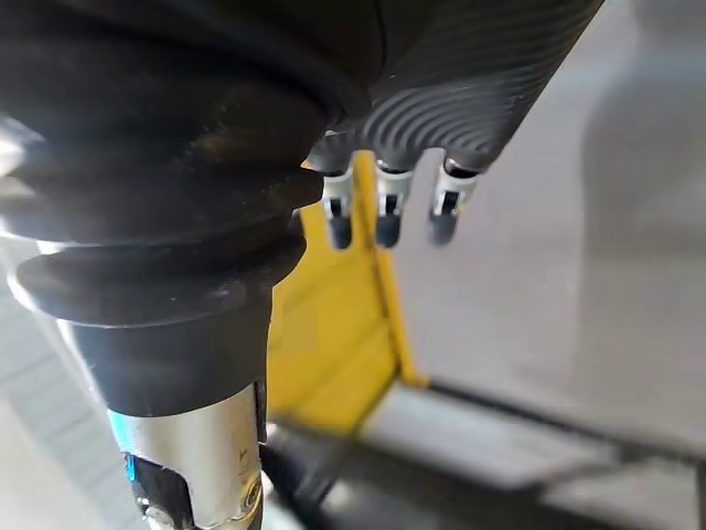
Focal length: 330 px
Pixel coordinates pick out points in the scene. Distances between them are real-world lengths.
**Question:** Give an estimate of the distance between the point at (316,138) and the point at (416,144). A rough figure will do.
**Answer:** ~4 cm

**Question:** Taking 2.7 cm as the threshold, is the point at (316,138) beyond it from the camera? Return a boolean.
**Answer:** true

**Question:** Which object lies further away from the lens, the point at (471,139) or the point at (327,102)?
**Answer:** the point at (471,139)

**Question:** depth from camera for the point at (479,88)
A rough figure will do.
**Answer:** ~7 cm

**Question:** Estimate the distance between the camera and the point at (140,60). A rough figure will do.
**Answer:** ~4 cm

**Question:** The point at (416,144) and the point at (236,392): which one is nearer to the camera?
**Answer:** the point at (236,392)

